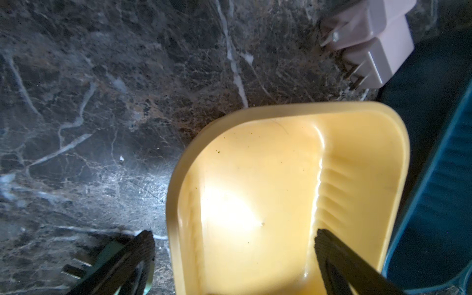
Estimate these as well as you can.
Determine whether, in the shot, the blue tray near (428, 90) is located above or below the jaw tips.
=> Above.
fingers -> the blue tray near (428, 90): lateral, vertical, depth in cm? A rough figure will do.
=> 16 centimetres to the right, 6 centimetres up, 8 centimetres forward.
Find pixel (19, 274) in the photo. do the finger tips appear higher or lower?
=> Higher.
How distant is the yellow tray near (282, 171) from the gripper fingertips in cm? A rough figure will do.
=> Roughly 9 centimetres.
